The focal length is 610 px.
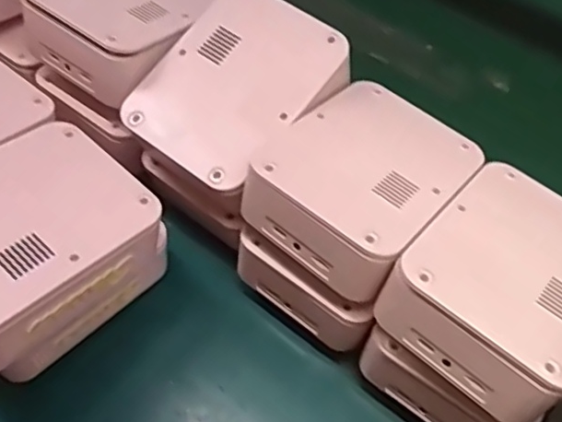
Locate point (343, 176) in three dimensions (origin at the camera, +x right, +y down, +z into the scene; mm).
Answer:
(34, -19, 336)

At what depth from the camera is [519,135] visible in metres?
0.513

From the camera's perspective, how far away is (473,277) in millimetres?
301

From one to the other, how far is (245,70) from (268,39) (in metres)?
0.026

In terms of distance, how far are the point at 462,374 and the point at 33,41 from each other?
1.133ft

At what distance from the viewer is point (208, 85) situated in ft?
1.229

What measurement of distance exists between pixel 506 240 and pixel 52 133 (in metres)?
0.268

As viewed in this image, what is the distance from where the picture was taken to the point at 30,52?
1.405 ft

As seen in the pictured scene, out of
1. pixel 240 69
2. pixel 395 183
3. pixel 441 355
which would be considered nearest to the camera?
pixel 441 355

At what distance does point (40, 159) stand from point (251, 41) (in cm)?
14.7

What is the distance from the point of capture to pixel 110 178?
355 millimetres

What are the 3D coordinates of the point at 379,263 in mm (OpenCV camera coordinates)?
(50, 26, 308)

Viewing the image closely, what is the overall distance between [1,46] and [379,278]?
0.328 meters

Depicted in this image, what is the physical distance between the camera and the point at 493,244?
0.319 meters

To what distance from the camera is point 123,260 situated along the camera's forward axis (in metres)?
0.336

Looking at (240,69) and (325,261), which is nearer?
(325,261)

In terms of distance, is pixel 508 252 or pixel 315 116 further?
pixel 315 116

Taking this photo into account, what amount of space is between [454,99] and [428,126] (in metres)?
0.171

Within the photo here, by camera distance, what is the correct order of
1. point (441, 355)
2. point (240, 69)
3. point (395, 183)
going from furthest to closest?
point (240, 69) → point (395, 183) → point (441, 355)

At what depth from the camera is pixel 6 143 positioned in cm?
35.6

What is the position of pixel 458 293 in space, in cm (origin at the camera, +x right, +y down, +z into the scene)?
(8.5, 4.0, 29.2)

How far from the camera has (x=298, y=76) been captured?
1.221 ft

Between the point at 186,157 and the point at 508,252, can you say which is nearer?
the point at 508,252
